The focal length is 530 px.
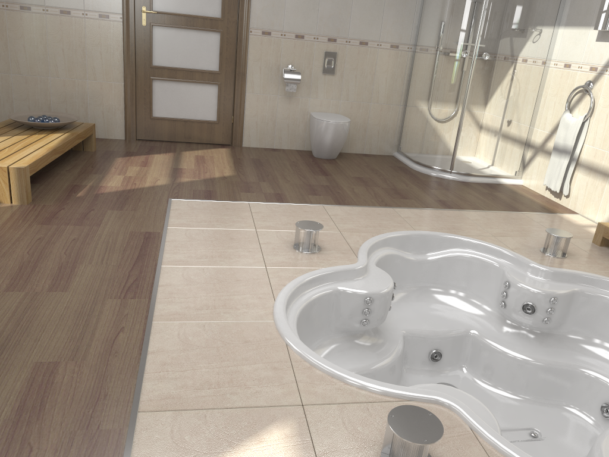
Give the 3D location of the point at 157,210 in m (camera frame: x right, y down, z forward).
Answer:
(-0.88, -0.10, 3.14)

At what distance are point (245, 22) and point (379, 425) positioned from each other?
3.95 metres

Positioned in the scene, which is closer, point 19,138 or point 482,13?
point 19,138

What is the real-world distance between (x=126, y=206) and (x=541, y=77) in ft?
11.4

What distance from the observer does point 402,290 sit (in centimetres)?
321

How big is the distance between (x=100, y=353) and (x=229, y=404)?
51 cm

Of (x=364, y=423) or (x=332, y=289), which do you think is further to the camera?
(x=332, y=289)

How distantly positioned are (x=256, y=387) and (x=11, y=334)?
2.91ft

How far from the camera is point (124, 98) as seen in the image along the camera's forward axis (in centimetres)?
468

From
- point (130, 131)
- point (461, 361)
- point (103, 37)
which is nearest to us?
point (461, 361)

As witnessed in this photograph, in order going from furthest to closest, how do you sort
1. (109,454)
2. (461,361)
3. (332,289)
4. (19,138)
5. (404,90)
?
(404,90) → (19,138) → (461,361) → (332,289) → (109,454)

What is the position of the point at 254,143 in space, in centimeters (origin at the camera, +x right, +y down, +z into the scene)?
(-48, -82, 505)

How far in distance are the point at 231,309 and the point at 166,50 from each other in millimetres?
3270

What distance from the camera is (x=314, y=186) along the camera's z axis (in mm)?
3983

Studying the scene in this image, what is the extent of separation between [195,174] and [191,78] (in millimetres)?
1243

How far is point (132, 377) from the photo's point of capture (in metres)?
1.68

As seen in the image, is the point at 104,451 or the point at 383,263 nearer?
the point at 104,451

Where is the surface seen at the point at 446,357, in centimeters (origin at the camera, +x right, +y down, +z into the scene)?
(80, 72, 296)

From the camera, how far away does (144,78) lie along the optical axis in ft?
15.3

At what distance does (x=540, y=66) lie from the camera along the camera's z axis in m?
4.37

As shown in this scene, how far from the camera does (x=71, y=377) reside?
1649 mm

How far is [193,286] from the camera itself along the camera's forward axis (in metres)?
2.30

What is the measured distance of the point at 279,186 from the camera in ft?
12.8
